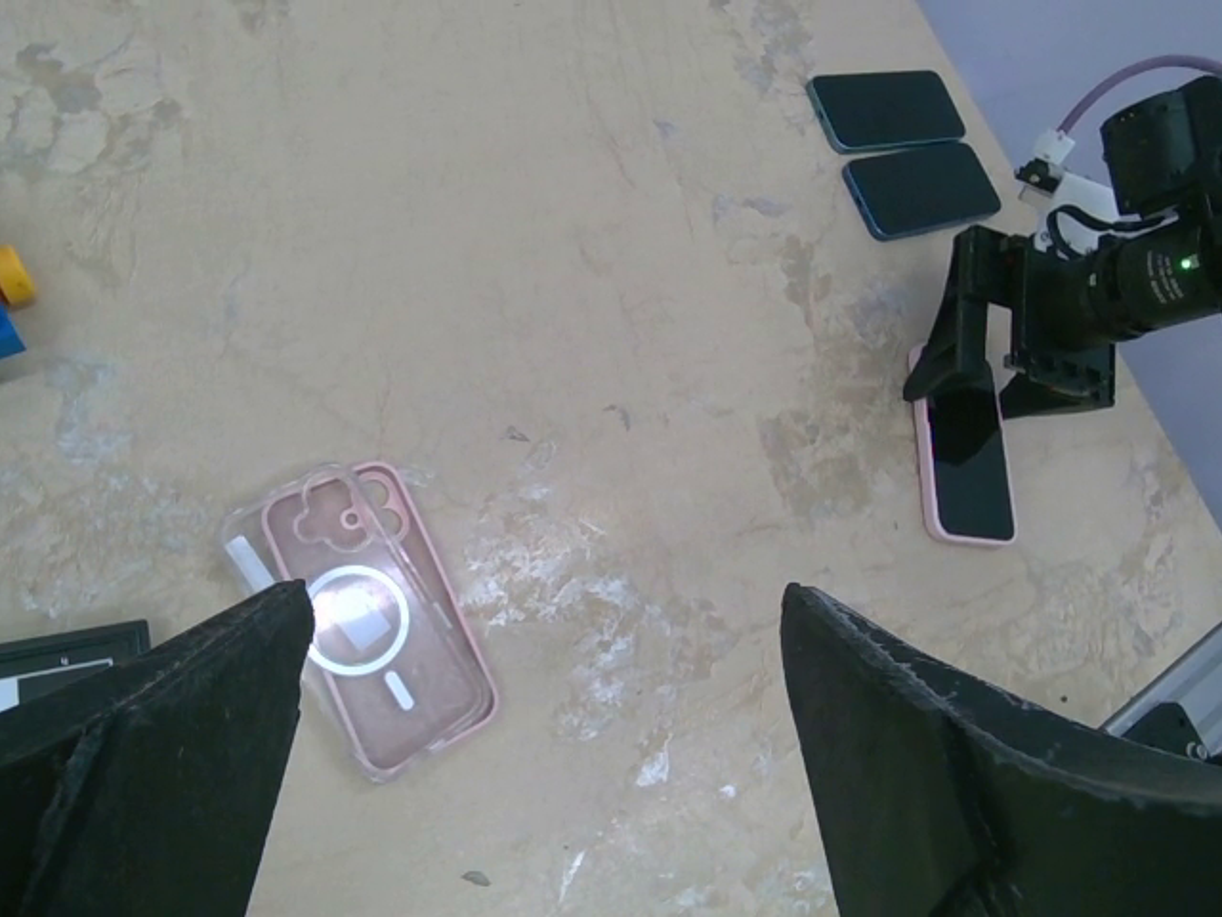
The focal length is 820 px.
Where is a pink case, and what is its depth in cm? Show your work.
Location: (400, 679)
Edges: (294, 482), (446, 745)
Apparent size = √((446 − 294)² + (745 − 482)²) = 304 px
Actual size ≈ 15.6 cm
Depth = focal length × actual size ÷ apparent size = 820 × 15.6 ÷ 304 = 42.1 cm
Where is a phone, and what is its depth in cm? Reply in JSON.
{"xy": [923, 190], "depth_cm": 66.9}
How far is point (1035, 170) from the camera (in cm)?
54.7
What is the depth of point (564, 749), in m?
0.442
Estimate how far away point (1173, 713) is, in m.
0.598
